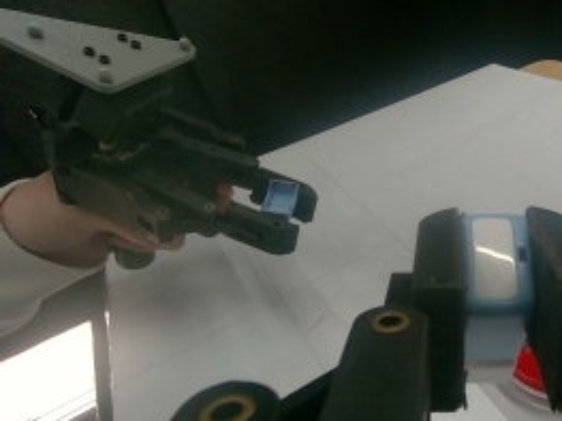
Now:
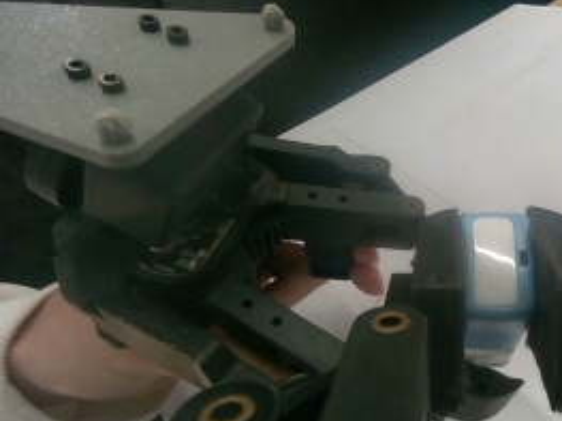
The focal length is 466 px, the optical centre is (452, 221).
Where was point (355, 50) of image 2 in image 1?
[345, 80]
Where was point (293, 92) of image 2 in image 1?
[279, 112]
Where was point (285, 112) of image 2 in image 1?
[268, 129]
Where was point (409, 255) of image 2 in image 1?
[357, 280]
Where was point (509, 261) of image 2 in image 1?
moved
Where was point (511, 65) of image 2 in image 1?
[477, 120]
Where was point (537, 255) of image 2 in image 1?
on the gripper
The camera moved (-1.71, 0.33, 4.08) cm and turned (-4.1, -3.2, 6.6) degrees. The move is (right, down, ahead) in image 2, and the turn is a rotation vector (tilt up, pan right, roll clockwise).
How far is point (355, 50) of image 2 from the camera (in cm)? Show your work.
In image 1: (345, 80)
Lens distortion: small
Corrected for the turn = (345, 80) rotated by (4.1, 3.2, -6.6) degrees = (352, 57)
Disparity in y = 57 − 50 = 7 px, too small to triangulate
Depth by eye ≈ 117.3 cm
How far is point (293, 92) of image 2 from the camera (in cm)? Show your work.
In image 1: (279, 112)
Lens distortion: small
Corrected for the turn = (279, 112) rotated by (4.1, 3.2, -6.6) degrees = (292, 98)
Disparity in y = 98 − 92 = 6 px, too small to triangulate
Depth by eye ≈ 113.5 cm
